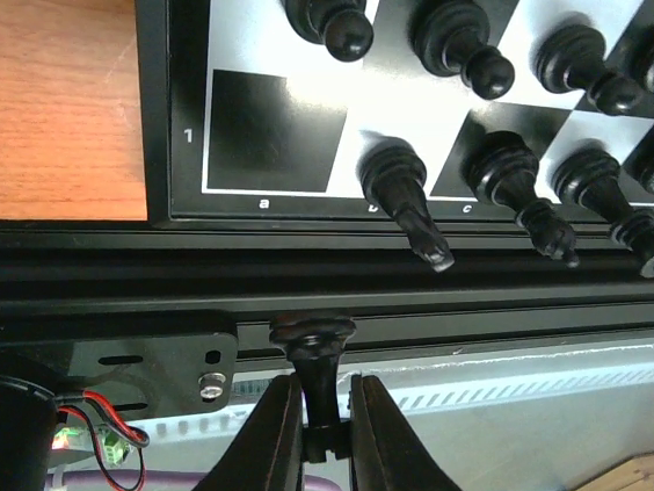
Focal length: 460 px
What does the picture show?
A dark gripper holds a black chess piece beside a board with other black chess pieces standing on it.

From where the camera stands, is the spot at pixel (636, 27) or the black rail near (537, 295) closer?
The spot at pixel (636, 27).

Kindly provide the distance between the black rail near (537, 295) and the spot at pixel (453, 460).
About 24 cm.

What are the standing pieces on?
They are on a board with black and silvery-white squares.

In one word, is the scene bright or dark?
Bright

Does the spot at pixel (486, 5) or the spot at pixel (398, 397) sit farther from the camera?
The spot at pixel (398, 397).

